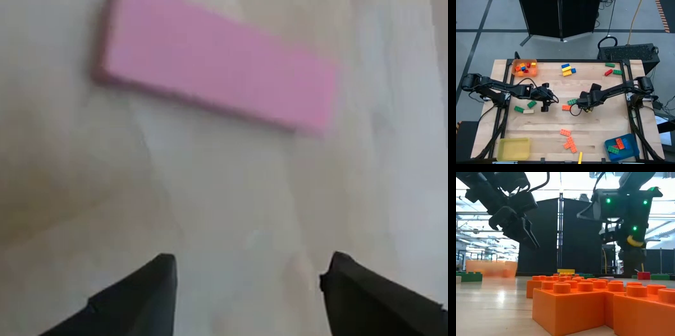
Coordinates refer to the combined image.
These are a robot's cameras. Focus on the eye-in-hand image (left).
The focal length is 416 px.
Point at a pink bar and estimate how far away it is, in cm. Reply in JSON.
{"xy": [212, 73], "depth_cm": 12.4}
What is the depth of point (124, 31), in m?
0.11
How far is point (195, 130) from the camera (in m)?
0.13
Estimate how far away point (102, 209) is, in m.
0.12
